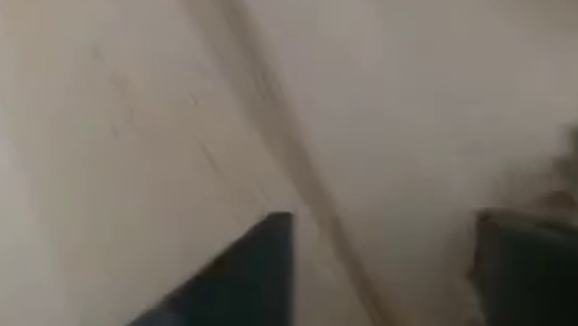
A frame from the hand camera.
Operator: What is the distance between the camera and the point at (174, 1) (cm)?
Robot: Estimated at 13.0 centimeters.
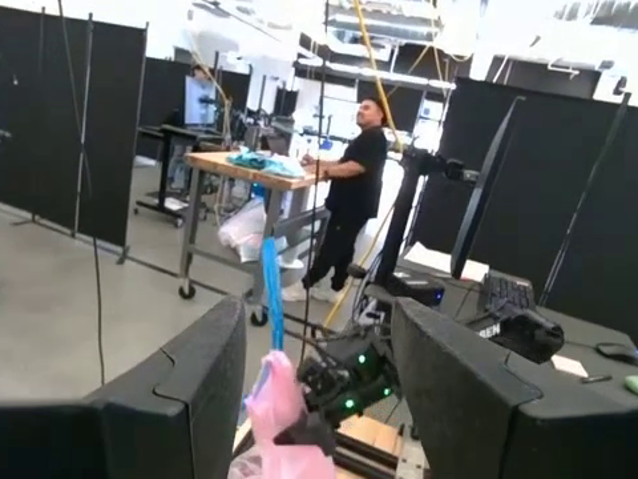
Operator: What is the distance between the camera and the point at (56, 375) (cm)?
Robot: Estimated at 208.1 centimeters.
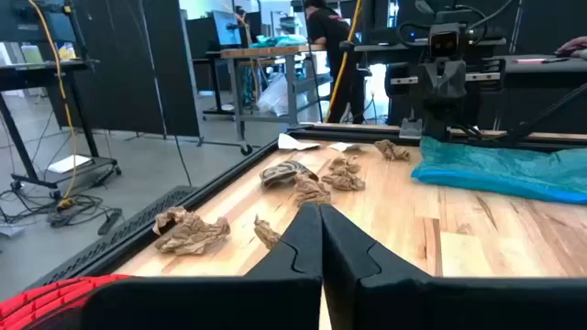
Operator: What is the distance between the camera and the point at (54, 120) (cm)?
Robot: Estimated at 333.9 centimeters.
